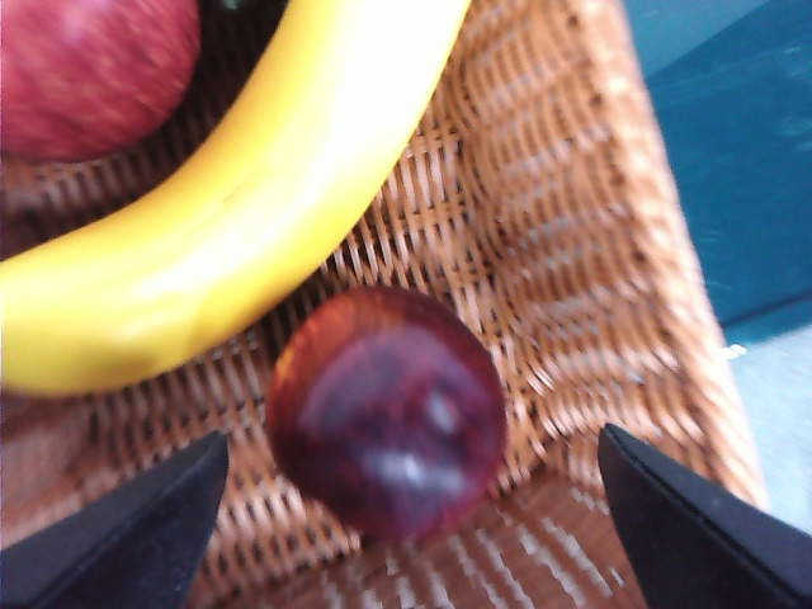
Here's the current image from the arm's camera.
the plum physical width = 0.056 meters.
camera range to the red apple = 0.116 meters.
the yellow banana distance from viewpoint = 0.136 meters.
